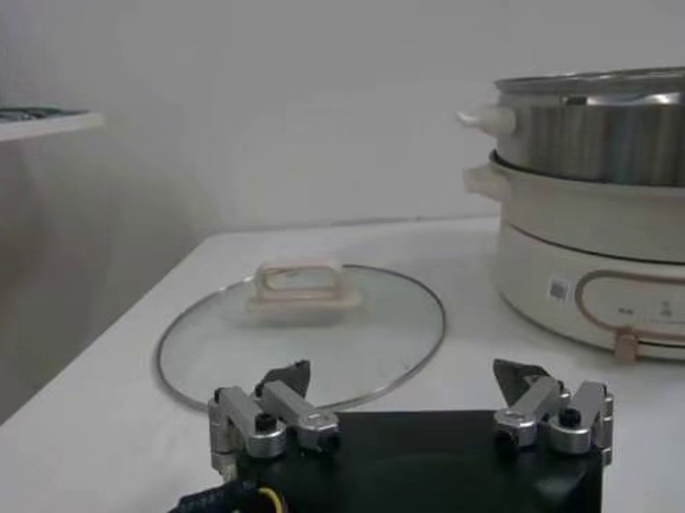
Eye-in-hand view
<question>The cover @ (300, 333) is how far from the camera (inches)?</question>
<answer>Its depth is about 18.0 in.</answer>
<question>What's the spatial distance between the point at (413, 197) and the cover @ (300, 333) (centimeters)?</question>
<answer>I get 38.8 cm.</answer>
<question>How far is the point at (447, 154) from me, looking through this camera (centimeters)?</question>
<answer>The depth is 73.2 cm.</answer>
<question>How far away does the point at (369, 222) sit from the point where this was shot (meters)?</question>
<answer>Around 0.783 m.</answer>
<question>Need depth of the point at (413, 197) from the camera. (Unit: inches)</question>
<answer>Roughly 30.0 in from the viewpoint.</answer>
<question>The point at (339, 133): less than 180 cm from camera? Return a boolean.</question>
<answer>True</answer>
